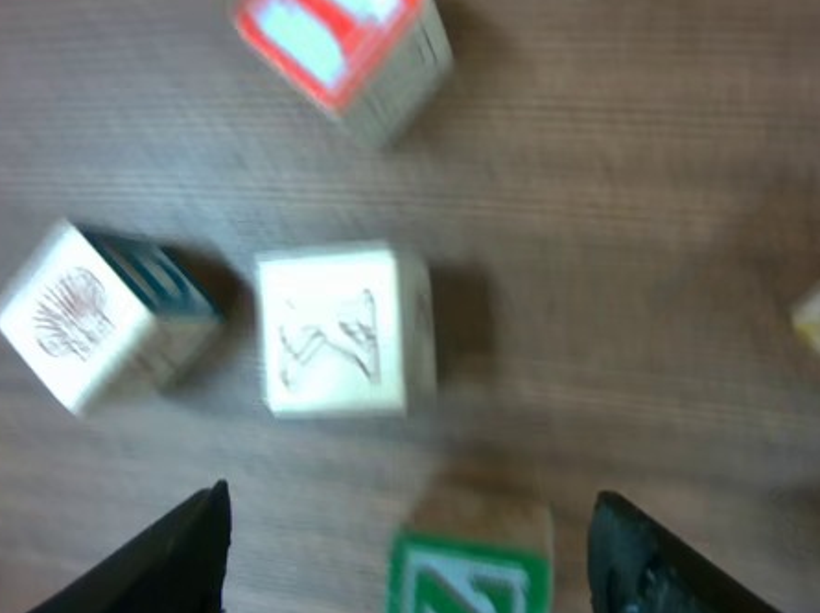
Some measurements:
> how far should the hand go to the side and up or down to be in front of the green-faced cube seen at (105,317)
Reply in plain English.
In its own frame, the gripper should go toward the green-faced cube seen at (105,317) by 6.4 centimeters left and 1.5 centimeters up.
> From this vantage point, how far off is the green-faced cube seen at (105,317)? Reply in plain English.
The distance from the camera to the green-faced cube seen at (105,317) is 12.6 centimeters.
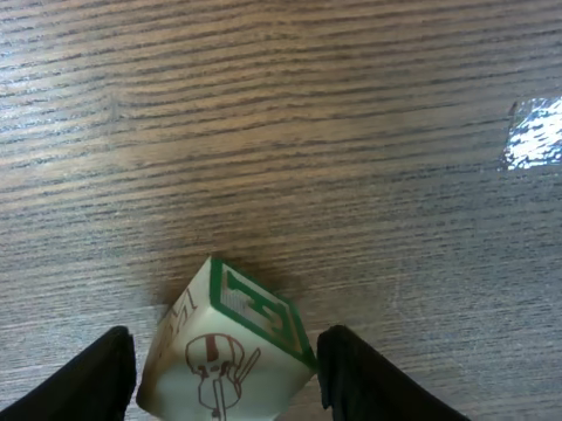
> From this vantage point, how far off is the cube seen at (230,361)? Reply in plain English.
The distance from the camera to the cube seen at (230,361) is 8.7 centimeters.
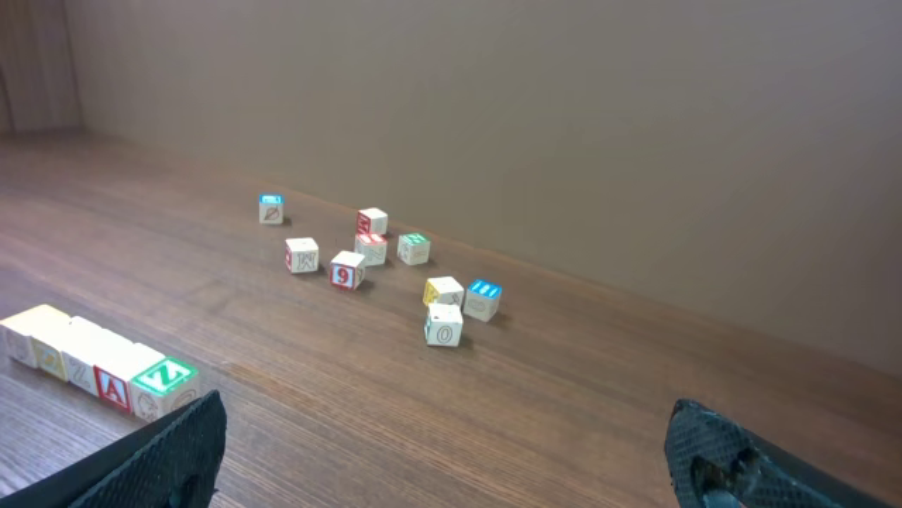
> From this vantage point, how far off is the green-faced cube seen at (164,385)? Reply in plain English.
The distance from the camera to the green-faced cube seen at (164,385) is 29.5 centimeters.
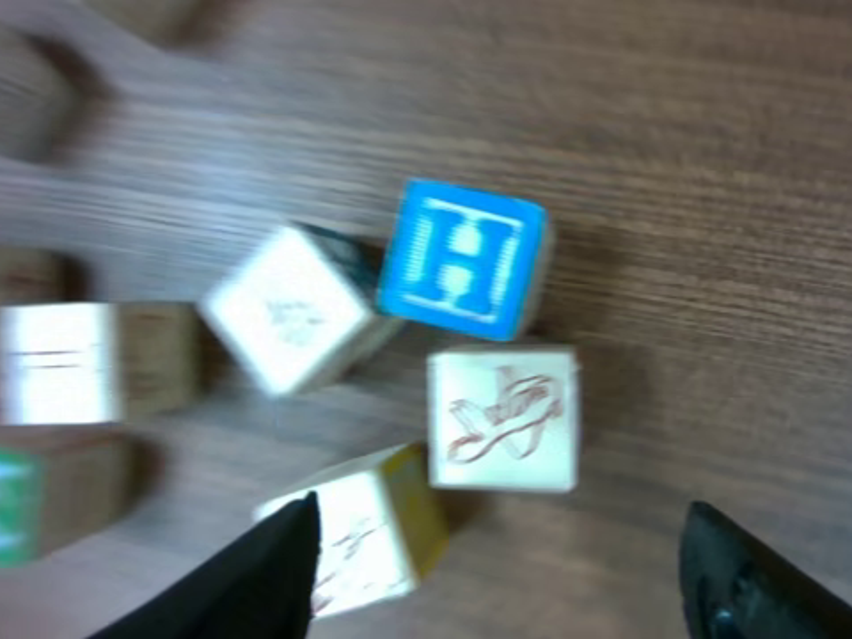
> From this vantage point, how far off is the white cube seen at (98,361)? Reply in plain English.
The distance from the camera to the white cube seen at (98,361) is 14.2 centimeters.
